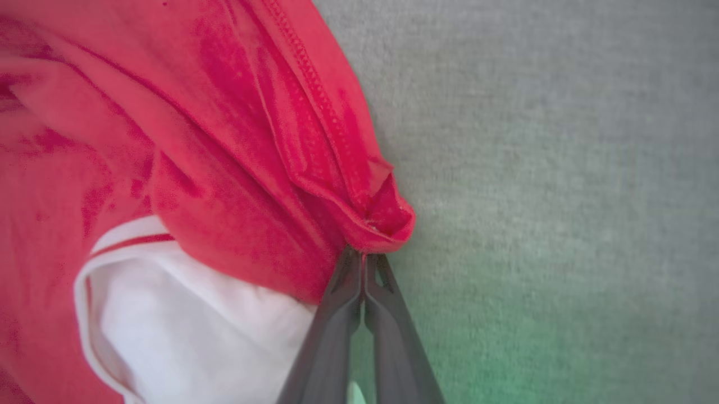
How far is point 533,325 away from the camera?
0.09m

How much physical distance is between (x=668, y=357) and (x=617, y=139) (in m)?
0.07

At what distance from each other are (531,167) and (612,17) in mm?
58

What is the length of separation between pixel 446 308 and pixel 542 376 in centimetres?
3.5

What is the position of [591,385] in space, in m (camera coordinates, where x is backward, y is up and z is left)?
(-0.082, -0.056, -0.071)

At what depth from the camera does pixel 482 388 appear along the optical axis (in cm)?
8.7

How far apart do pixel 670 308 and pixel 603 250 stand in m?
0.03

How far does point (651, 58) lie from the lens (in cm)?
8.5

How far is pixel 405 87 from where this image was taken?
0.10 metres

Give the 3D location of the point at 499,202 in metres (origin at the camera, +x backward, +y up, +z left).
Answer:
(-0.088, 0.000, -0.044)

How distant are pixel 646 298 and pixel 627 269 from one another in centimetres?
1.1

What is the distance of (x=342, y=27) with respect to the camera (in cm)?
10.0

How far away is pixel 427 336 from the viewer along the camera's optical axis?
0.09 m

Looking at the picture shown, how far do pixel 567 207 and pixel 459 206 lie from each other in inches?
1.28

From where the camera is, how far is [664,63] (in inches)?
3.31

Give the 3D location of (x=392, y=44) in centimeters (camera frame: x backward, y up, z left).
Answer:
(-9.7, 5.5, -1.2)

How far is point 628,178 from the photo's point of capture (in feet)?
0.27

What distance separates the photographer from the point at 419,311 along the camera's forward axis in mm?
91
